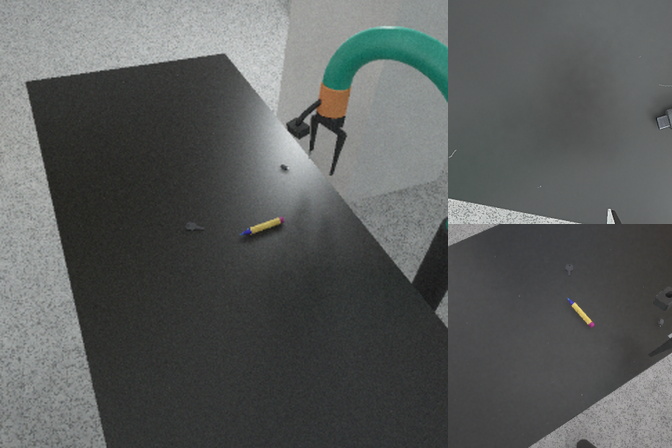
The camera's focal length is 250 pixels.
Report the depth value at the point at (x=639, y=209).
17 centimeters

From the viewpoint of this shot, is the point at (x=639, y=175) under 11 centimeters away? Return a boolean.
false

How far does the point at (x=493, y=154) lie from the point of view of this shot?
18 centimeters

In this picture, how far from the camera is the point at (x=586, y=157)?
17 centimeters

